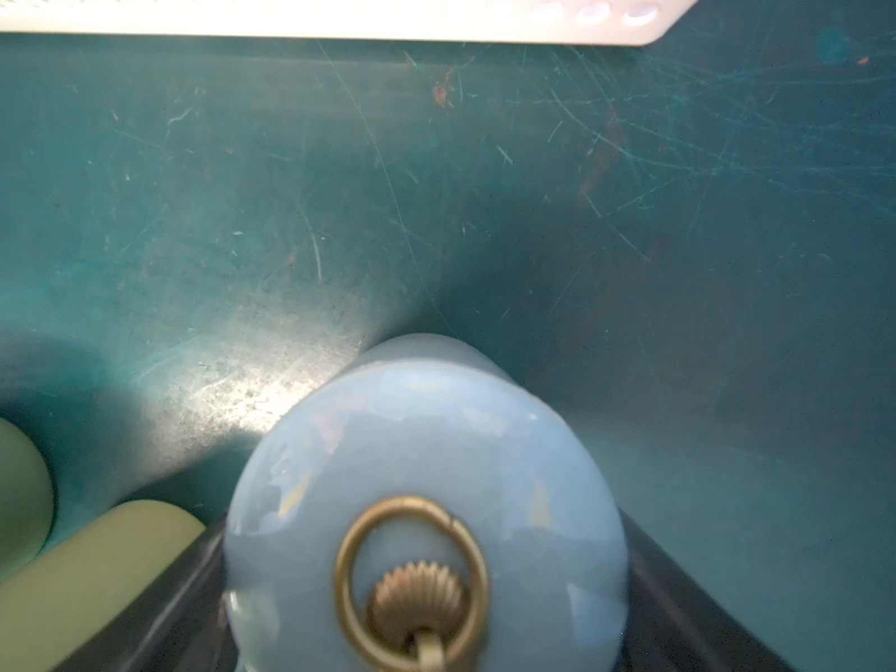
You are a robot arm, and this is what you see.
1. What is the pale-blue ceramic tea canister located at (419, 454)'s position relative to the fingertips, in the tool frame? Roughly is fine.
Shift 0 centimeters to the right, 4 centimeters up and 1 centimeter back.
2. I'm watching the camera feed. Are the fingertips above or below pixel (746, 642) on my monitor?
In the image, the fingertips are above pixel (746, 642).
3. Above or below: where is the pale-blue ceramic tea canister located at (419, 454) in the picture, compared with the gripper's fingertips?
In the picture, the pale-blue ceramic tea canister located at (419, 454) is above the gripper's fingertips.
